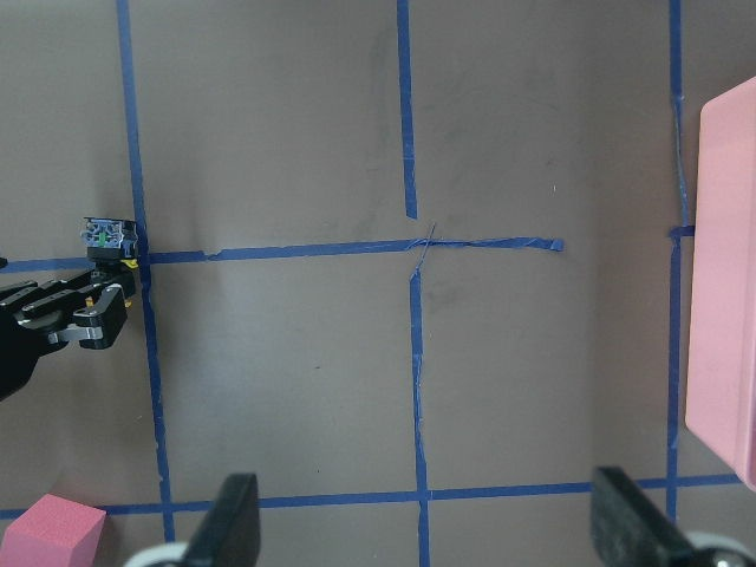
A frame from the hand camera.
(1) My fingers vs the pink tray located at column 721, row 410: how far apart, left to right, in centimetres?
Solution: Something like 26 cm right.
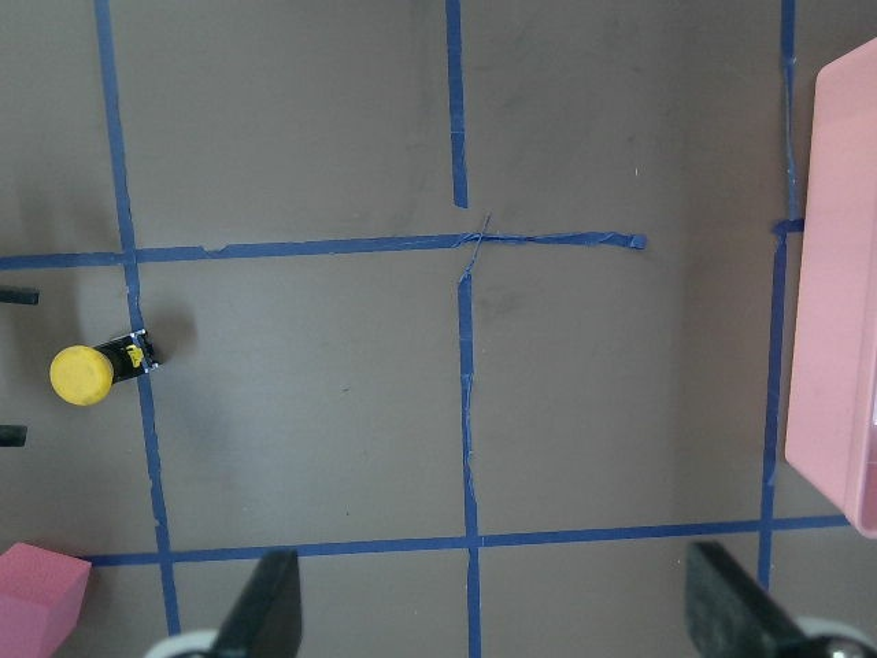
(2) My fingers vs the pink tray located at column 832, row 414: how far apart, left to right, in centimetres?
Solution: Something like 25 cm right.
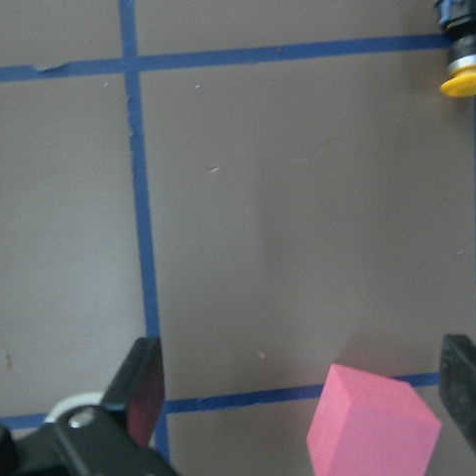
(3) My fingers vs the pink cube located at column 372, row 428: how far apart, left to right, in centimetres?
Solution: Something like 5 cm right.
